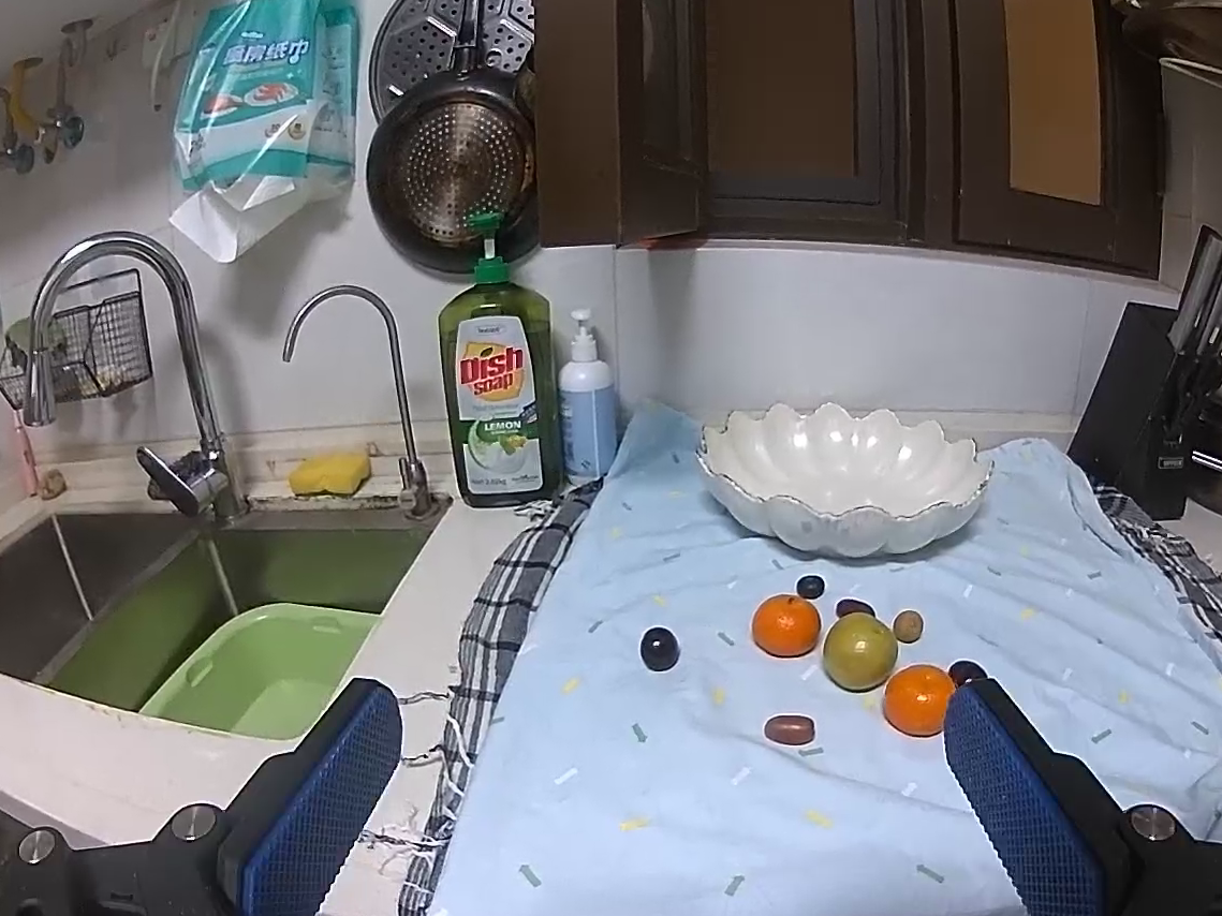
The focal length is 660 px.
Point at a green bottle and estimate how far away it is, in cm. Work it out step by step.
Position in the image: (498, 349)
Opposite edges: (444, 367), (552, 357)
Size in the image = √((552 - 444)² + (367 - 357)²) = 108 px
Physical size ≈ 10.7 cm
Distance from the camera = focal length · physical size / size in the image = 660 · 10.7 / 108 = 65.4 cm
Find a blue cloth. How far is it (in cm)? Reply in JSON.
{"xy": [659, 882], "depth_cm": 27.3}
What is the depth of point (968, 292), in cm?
69.2
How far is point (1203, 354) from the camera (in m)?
0.511
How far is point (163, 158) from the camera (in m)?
0.587
